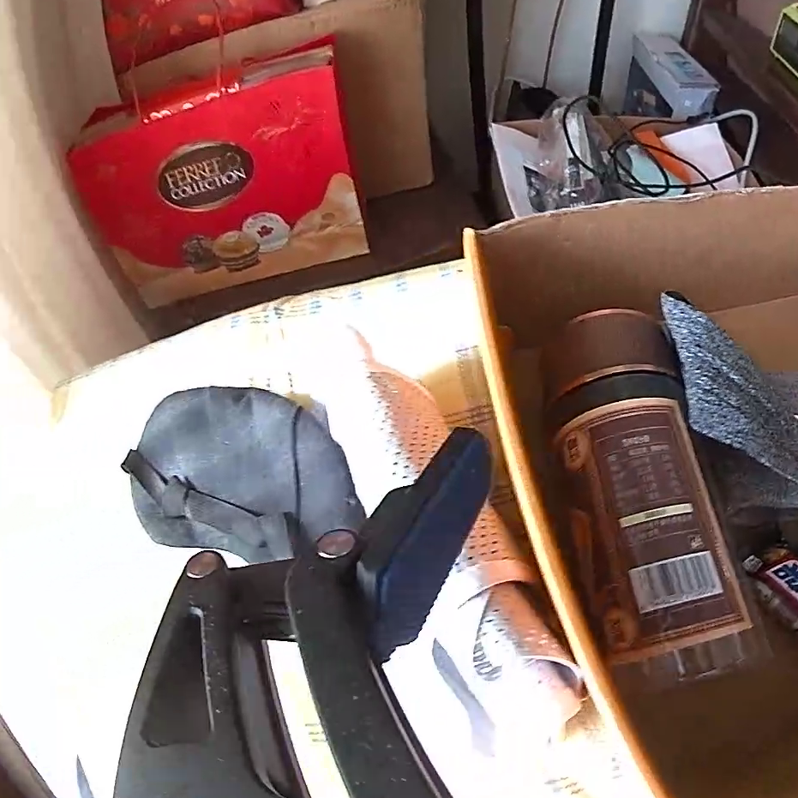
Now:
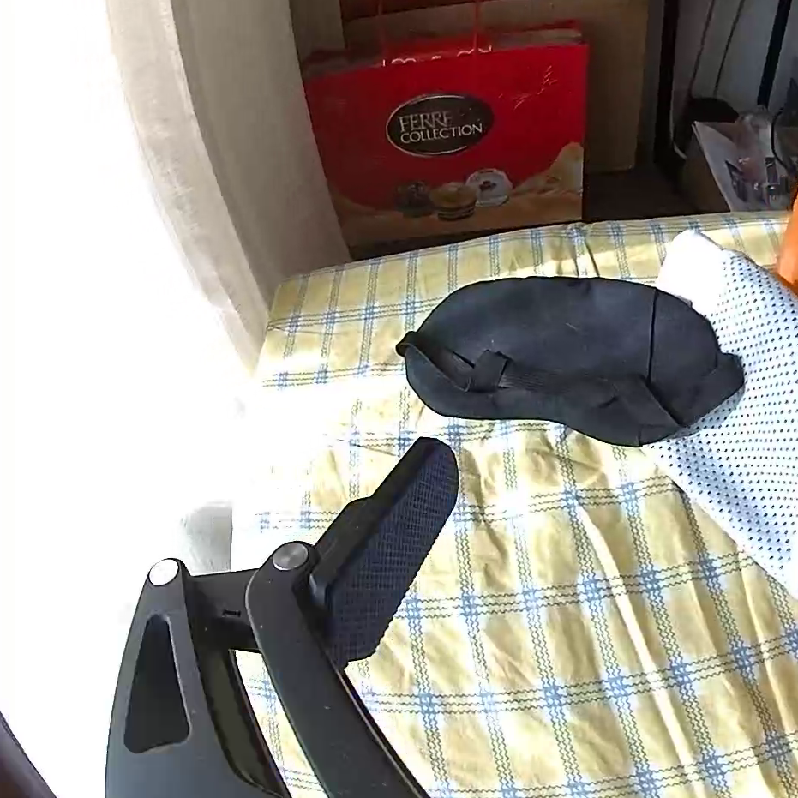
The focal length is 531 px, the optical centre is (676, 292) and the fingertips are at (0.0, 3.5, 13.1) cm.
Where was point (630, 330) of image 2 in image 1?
[279, 459]
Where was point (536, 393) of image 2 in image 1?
[211, 527]
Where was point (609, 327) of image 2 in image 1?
[263, 454]
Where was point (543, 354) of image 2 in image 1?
[216, 482]
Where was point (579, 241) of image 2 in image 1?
[275, 327]
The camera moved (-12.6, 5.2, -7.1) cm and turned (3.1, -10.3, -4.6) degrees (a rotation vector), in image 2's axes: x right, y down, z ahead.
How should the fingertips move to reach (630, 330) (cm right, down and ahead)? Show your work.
In image 1: (279, 459)
Lens distortion: too large to triangulate
Depth by eye: about 27.7 cm
Right of the camera = (x - centre x) * depth / focal length = (630 - 676) * 27.7 / 531 = -2.4 cm
Down from the camera = (y - centre y) * depth / focal length = (330 - 292) * 27.7 / 531 = 2.0 cm
Offset = (right, down, depth) - fingertips = (-2.4, 2.0, 27.7) - (0.0, 3.5, 13.1) = (-2.4, -1.5, 14.6) cm
Between the fingers? no
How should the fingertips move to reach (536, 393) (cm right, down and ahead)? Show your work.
In image 1: (211, 527)
Lens distortion: too large to triangulate
Depth by eye: about 26.1 cm
Right of the camera: about -7.2 cm
Down from the camera: about 5.2 cm
Offset = (right, down, depth) - fingertips = (-7.2, 5.2, 26.1) - (0.0, 3.5, 13.1) = (-7.2, 1.7, 13.0) cm
Between the fingers? no
